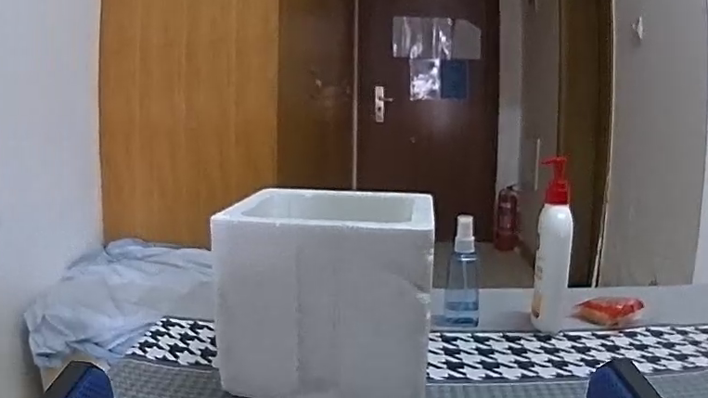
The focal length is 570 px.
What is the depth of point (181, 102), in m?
1.668
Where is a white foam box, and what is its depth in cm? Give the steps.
Position in the image: (321, 277)
Opposite edges: (216, 295), (429, 303)
Apparent span = √((429 − 216)² + (303 − 295)²) = 213 px
Physical span ≈ 17.4 cm
Depth = focal length × physical span / apparent span = 570 × 17.4 / 213 = 46.6 cm
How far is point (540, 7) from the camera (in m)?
3.350
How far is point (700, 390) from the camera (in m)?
0.451
